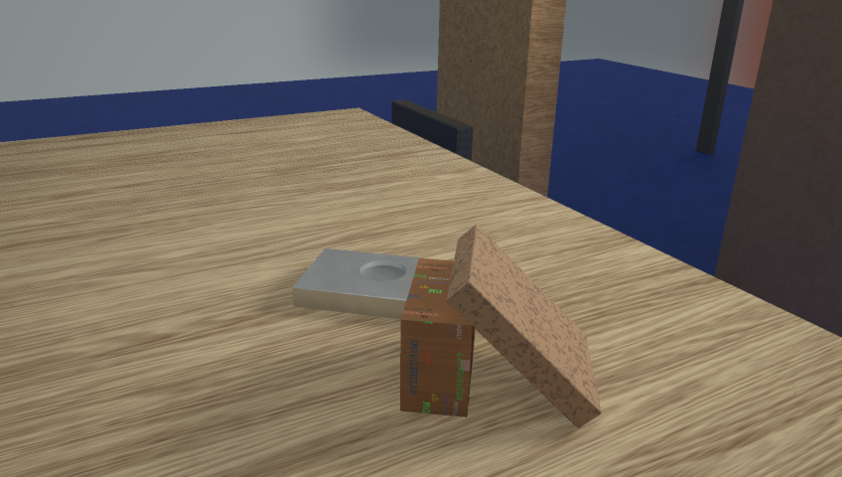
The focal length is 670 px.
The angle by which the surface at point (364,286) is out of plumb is 90°.
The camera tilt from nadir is 67°.
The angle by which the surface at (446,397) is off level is 90°.
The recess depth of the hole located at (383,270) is 4 millimeters.
